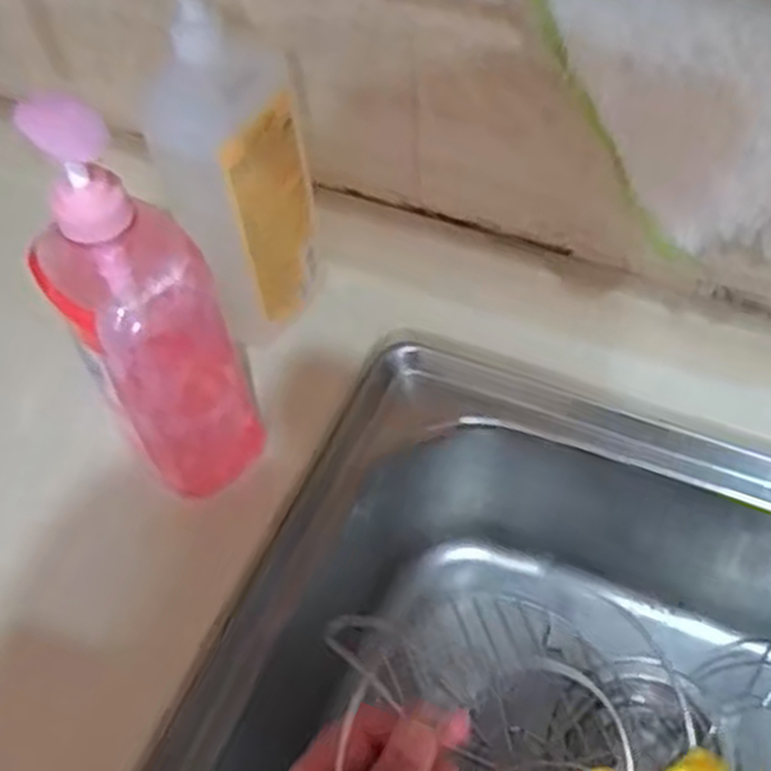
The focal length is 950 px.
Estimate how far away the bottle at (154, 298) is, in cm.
50.8
